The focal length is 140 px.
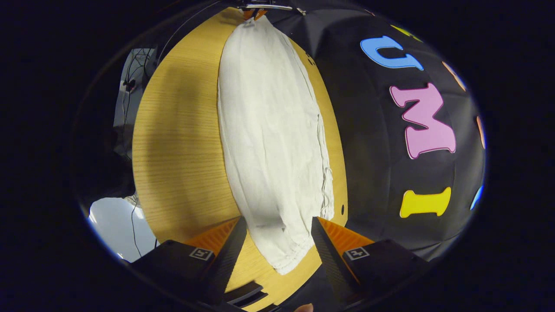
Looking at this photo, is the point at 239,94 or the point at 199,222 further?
the point at 239,94

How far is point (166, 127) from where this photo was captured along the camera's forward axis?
0.087 meters

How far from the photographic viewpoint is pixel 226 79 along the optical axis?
0.435 ft

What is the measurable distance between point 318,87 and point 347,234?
2.215ft

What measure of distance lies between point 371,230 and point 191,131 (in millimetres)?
929

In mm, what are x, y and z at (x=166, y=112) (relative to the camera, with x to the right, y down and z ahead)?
(-98, -47, 86)

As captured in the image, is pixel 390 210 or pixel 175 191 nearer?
pixel 175 191

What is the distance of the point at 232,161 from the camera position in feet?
0.456

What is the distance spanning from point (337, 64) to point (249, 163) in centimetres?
88.9

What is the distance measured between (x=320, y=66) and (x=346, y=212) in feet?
3.391

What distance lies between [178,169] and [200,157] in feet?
0.083

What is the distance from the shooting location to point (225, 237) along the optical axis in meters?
0.089

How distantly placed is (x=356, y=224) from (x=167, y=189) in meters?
0.915

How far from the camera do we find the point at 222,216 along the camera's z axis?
0.122m

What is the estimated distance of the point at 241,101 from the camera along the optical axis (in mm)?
151

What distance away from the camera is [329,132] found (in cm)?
54.0

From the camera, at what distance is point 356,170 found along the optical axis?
672mm

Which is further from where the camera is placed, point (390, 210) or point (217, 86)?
point (390, 210)

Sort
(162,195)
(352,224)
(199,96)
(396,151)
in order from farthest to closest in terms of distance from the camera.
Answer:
1. (352,224)
2. (396,151)
3. (199,96)
4. (162,195)

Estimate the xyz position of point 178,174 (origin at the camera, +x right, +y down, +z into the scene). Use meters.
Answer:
(-0.084, 0.015, 0.094)

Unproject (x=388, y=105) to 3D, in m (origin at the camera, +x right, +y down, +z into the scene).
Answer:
(0.540, -0.299, 0.469)

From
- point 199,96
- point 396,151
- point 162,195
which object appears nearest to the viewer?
point 162,195

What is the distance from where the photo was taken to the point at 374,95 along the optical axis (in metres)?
0.513
